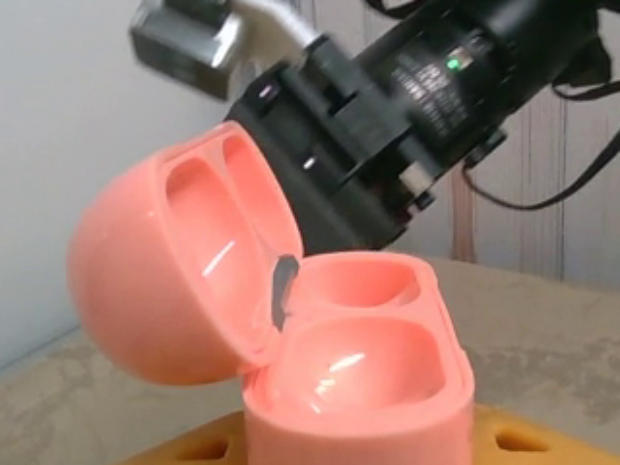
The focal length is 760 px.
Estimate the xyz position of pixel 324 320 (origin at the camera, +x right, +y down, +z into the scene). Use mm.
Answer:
(1, 8, 72)

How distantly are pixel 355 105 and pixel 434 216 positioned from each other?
0.69 m

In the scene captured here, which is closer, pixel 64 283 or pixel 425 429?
pixel 425 429

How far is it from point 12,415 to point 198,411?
151 millimetres

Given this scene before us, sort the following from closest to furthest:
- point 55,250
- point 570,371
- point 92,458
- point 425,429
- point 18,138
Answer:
point 425,429, point 92,458, point 570,371, point 18,138, point 55,250

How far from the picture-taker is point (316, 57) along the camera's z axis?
235 millimetres

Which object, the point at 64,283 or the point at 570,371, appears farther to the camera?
the point at 64,283

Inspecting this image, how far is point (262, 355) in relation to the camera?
6.9 centimetres

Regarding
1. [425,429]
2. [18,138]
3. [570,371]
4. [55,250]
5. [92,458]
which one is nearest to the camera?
[425,429]

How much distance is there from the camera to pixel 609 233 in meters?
0.79

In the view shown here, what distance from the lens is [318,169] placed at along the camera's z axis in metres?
0.23

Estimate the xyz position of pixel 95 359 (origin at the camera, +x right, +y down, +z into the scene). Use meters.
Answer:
(-0.190, 0.112, 0.696)

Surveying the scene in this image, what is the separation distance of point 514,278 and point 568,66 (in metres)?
0.51

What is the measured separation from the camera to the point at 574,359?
2.054ft

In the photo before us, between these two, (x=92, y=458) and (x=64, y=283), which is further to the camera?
(x=64, y=283)

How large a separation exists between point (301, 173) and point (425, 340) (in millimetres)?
160

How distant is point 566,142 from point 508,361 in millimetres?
274

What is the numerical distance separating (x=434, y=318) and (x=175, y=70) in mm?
234

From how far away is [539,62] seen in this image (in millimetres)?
276

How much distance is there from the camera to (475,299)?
0.74 meters

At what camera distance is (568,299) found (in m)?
0.73

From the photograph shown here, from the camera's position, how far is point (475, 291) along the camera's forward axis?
760mm

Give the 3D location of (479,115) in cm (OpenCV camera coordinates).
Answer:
(6.2, -4.3, 26.9)
